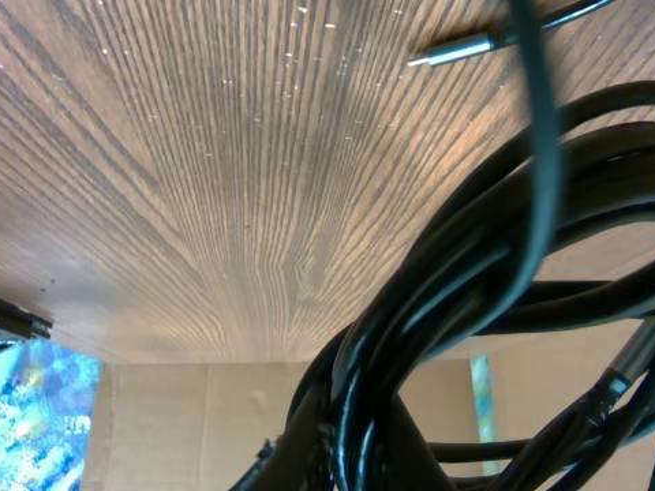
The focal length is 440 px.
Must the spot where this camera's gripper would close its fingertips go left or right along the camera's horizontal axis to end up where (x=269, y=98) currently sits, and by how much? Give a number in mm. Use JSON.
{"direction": "left", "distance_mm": 29}

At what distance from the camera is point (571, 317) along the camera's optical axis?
2.98 inches

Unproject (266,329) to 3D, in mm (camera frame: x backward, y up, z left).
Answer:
(-627, -117, 83)

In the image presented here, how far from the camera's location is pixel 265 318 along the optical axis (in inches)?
22.12

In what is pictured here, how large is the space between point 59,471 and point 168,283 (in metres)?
0.67

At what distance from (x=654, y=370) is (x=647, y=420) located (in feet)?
0.04

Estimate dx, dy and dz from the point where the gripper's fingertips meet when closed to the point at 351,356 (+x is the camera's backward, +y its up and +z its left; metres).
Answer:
(0.012, 0.013, 0.001)

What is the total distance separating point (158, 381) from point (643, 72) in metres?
0.95

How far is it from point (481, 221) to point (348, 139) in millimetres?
145

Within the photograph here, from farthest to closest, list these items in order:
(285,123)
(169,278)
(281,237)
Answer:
(169,278) → (281,237) → (285,123)

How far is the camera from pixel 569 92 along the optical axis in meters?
0.18

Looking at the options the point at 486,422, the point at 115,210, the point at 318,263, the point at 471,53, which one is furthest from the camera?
the point at 486,422

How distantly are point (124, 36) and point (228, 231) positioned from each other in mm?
166

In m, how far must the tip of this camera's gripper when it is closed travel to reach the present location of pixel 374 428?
0.01

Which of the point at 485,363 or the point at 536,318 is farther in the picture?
the point at 485,363

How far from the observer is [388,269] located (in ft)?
1.28

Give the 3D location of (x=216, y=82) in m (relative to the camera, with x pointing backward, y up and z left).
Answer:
(-0.176, 0.064, 0.043)

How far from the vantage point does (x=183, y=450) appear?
0.88 metres

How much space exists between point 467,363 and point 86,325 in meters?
0.79

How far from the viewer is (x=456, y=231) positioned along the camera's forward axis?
0.07 meters

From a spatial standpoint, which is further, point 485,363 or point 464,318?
point 485,363

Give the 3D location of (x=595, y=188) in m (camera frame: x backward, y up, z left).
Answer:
(-0.069, 0.009, -0.044)

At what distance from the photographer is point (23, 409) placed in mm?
878

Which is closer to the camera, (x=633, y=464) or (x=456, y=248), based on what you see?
(x=456, y=248)

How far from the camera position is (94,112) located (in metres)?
0.19

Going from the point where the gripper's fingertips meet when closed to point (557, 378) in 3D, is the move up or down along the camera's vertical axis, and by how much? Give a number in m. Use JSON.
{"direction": "down", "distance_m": 0.188}

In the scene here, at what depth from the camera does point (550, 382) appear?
733mm
